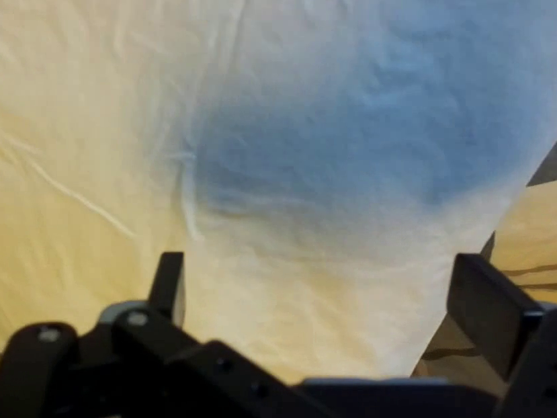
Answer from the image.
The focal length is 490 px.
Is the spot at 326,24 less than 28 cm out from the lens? Yep.
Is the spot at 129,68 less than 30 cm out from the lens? Yep.
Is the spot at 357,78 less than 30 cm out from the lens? Yep.
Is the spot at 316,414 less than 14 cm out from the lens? Yep.
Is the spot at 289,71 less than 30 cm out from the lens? Yep.
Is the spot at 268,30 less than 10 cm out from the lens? Nope.
